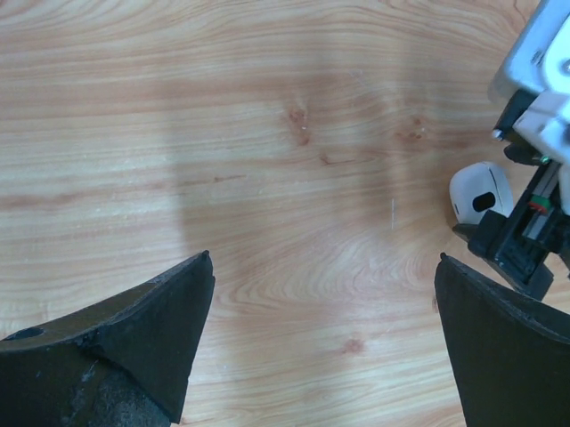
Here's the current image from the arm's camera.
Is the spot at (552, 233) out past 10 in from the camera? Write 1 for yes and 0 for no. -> 0
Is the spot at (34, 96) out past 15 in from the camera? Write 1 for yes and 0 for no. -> 0
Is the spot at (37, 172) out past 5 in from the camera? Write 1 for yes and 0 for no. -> 1
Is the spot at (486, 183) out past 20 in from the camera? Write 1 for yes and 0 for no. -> 0
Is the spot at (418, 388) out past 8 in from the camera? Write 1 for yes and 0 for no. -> 1
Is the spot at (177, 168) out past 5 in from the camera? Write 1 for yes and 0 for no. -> 1
